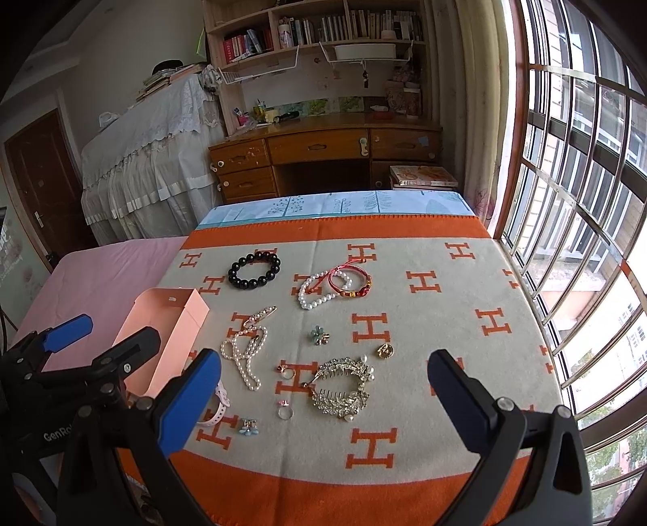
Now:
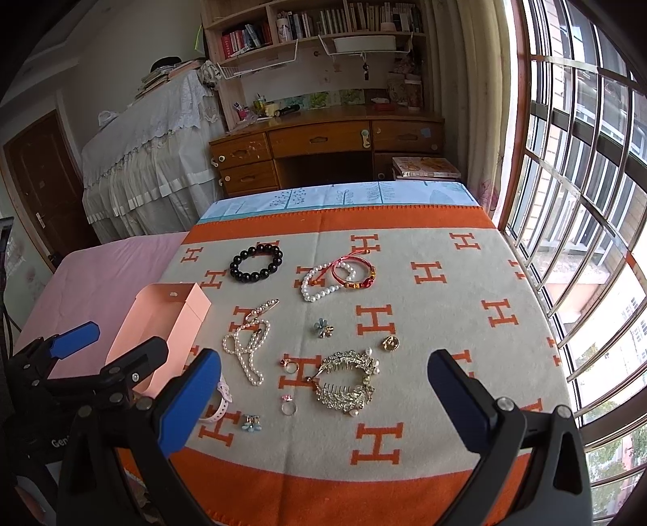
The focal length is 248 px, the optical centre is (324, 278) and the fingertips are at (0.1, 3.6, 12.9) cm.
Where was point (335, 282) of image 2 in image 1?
[331, 290]
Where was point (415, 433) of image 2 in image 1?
[409, 438]
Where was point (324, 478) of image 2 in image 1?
[319, 481]
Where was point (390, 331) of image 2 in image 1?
[384, 339]
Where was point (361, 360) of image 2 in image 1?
[356, 367]
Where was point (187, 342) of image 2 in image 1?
[185, 347]
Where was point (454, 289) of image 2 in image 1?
[448, 298]
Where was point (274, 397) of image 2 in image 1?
[271, 402]
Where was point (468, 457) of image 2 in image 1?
[460, 461]
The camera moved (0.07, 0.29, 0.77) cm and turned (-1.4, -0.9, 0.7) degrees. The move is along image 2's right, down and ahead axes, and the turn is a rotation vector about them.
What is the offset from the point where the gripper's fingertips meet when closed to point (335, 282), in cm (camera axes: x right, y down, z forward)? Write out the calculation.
Match in image 1: (331, 290)
Lens distortion: small
Without the rotation = (331, 290) rotated by (1.4, 0.9, -0.7) degrees = (335, 284)
Shift in y = 284 - 282 = 2 px, too small to triangulate
Estimated depth ≈ 35.4 cm
Right of the camera = (x - centre x) * depth / focal length = (335 - 324) * 35.4 / 248 = 1.6 cm
Down from the camera = (y - centre y) * depth / focal length = (282 - 278) * 35.4 / 248 = 0.6 cm
Offset = (right, down, depth) - fingertips = (1.6, 0.6, 35.4) - (0.1, 3.6, 12.9) = (1.5, -3.0, 22.5) cm
If I closed now, would that point be between the fingertips? no
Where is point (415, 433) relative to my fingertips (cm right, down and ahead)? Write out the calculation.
Match in image 1: (409, 438)
Lens distortion: too large to triangulate
Estimated depth ≈ 19.7 cm
Right of the camera ≈ 9.0 cm
Down from the camera ≈ 15.3 cm
Offset = (right, down, depth) - fingertips = (9.0, 15.3, 19.7) - (0.1, 3.6, 12.9) = (8.9, 11.7, 6.8) cm
If I closed now, would that point be between the fingertips? no
